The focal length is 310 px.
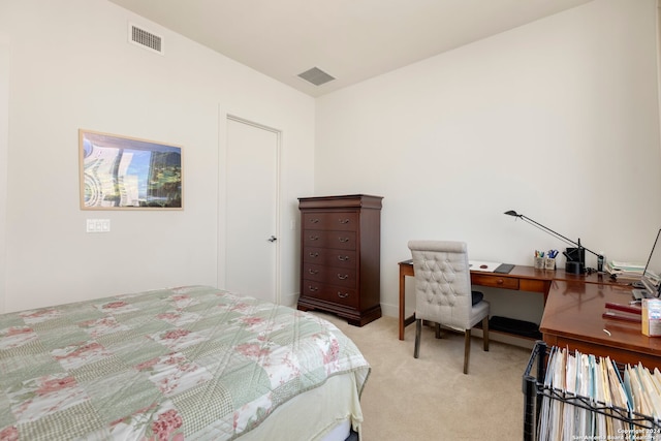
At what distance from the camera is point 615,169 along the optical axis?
2.47 m

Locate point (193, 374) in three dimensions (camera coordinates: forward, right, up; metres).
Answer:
(1.02, -0.45, -0.51)

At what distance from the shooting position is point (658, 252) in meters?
2.33

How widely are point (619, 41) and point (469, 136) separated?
1.26 metres

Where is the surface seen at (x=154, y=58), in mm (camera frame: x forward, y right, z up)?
(2844, -1623, 1495)

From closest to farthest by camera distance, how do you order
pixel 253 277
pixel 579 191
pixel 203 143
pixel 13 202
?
pixel 13 202 → pixel 579 191 → pixel 203 143 → pixel 253 277

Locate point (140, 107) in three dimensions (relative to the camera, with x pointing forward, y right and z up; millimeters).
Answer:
(2754, -1692, 1005)

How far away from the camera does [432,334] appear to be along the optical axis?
319 centimetres

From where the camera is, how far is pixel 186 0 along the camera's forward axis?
8.27 feet

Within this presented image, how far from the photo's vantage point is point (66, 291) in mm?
2355

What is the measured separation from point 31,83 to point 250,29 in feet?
5.79

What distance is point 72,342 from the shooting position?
1271 mm

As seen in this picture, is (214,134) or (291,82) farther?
(291,82)

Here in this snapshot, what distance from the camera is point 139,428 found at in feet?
2.59

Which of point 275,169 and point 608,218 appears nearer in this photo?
point 608,218

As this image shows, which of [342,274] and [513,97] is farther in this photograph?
[342,274]

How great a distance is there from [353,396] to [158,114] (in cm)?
287

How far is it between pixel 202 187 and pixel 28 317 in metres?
1.86

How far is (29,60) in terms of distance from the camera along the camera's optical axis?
220 cm

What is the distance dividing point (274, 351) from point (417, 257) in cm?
172

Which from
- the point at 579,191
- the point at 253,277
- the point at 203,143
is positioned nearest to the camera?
the point at 579,191

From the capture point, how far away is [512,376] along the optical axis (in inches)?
91.7

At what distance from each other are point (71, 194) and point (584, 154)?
412 centimetres
